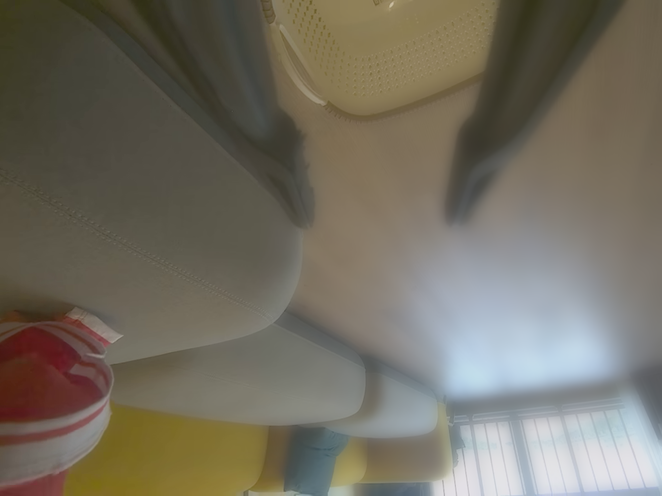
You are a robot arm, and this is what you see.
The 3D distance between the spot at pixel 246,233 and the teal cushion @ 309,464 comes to one hundred eighty-one centimetres.
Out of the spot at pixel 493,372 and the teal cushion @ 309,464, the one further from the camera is the spot at pixel 493,372.
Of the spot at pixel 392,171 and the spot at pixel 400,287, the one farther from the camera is the spot at pixel 400,287.
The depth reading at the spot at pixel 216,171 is fifty-six centimetres.
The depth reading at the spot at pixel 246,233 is fifty-nine centimetres.
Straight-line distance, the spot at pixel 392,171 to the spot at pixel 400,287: fifty-nine centimetres.
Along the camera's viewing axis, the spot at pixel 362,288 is one hundred twenty-six centimetres out.
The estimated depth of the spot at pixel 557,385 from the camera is two hundred eighty-two centimetres.
